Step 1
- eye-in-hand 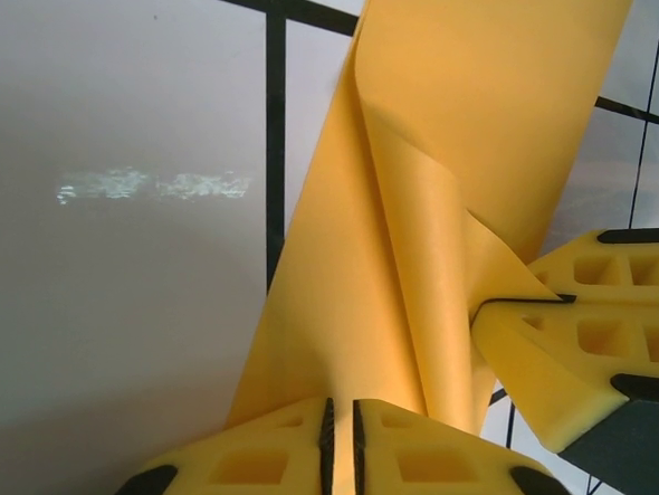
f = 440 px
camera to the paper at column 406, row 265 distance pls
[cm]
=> 9.3 centimetres
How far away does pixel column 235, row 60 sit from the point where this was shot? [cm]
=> 7.0 centimetres
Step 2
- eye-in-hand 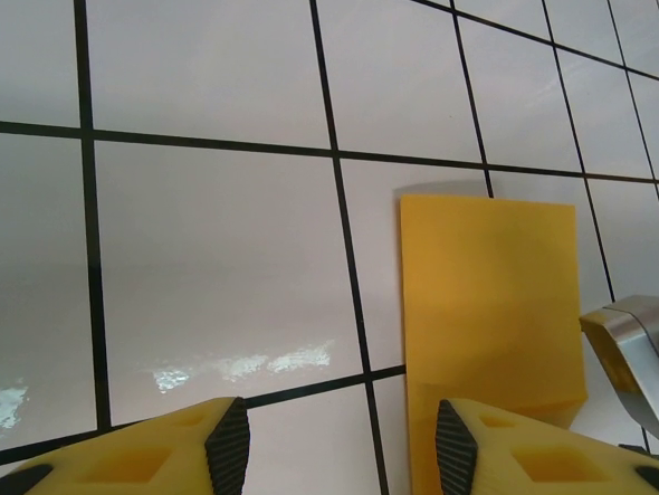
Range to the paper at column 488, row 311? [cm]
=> 22.8 centimetres
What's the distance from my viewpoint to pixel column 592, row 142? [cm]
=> 31.7 centimetres
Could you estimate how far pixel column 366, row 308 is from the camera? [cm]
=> 19.3 centimetres
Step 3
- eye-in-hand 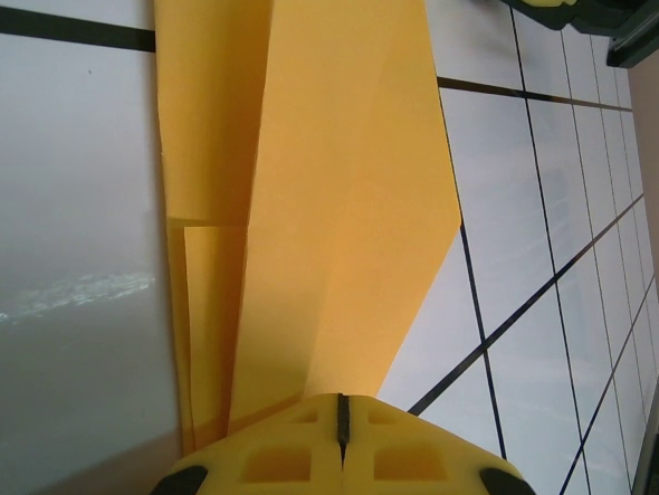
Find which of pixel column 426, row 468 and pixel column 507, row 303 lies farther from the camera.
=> pixel column 507, row 303
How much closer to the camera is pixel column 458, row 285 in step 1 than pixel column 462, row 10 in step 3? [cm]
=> 8.6 centimetres
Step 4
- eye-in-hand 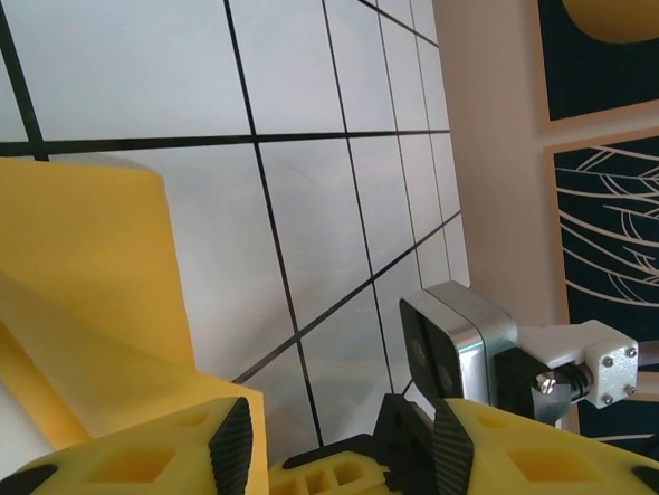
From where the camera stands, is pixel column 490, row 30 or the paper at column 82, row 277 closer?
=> the paper at column 82, row 277
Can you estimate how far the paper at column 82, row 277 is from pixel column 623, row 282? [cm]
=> 63.6 centimetres
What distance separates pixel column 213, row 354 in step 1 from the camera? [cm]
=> 7.5 centimetres
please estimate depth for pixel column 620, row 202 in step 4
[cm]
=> 55.1 centimetres
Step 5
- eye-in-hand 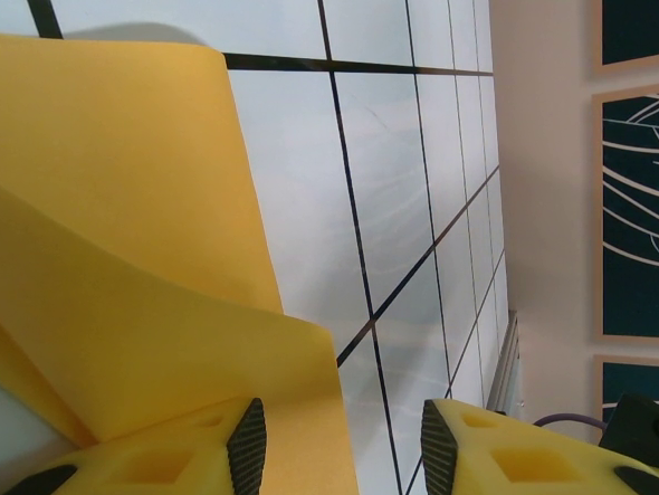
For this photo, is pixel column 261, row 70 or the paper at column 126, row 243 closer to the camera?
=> the paper at column 126, row 243
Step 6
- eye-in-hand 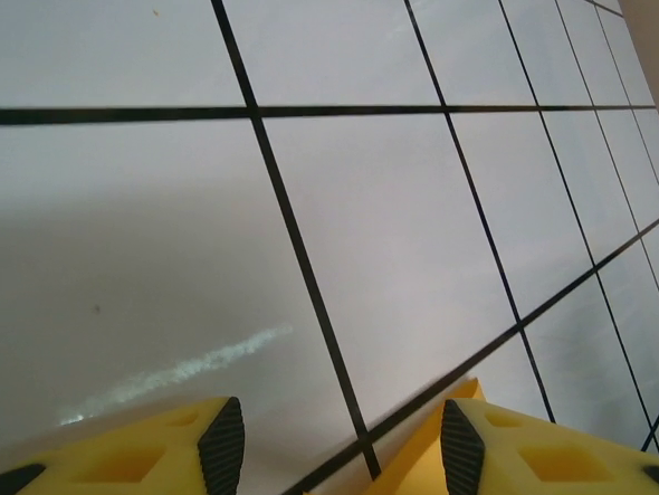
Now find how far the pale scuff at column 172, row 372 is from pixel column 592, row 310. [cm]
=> 22.9 centimetres
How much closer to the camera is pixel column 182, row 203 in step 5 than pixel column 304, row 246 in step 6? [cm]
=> 3.4 centimetres
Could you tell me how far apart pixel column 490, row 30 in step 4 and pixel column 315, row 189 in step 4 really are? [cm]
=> 45.5 centimetres
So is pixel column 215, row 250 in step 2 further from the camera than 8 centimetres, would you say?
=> yep
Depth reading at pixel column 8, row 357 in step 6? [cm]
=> 8.1 centimetres
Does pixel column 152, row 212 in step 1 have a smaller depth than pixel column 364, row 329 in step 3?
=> yep
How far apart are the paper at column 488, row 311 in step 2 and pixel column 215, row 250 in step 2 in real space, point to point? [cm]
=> 14.4 centimetres
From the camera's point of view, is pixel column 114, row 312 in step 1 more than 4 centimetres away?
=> yep
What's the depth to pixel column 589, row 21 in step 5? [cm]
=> 49.5 centimetres
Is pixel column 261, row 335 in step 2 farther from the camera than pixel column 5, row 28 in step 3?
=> yep
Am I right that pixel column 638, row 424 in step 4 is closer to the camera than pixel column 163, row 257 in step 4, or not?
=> nope
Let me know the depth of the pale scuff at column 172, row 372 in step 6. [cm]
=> 9.8 centimetres
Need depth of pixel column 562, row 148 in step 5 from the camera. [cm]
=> 54.4 centimetres
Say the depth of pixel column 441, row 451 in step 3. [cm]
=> 6.7 centimetres
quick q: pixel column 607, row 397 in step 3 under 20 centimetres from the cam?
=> nope
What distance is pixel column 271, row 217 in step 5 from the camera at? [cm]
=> 12.5 centimetres
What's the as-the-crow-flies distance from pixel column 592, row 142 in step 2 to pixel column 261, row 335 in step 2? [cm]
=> 28.5 centimetres
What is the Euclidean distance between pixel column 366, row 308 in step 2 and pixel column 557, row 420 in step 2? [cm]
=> 13.6 centimetres
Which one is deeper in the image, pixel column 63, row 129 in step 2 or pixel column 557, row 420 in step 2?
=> pixel column 557, row 420 in step 2
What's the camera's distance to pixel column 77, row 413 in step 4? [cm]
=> 12.4 centimetres
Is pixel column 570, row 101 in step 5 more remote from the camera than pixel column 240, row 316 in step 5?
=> yep
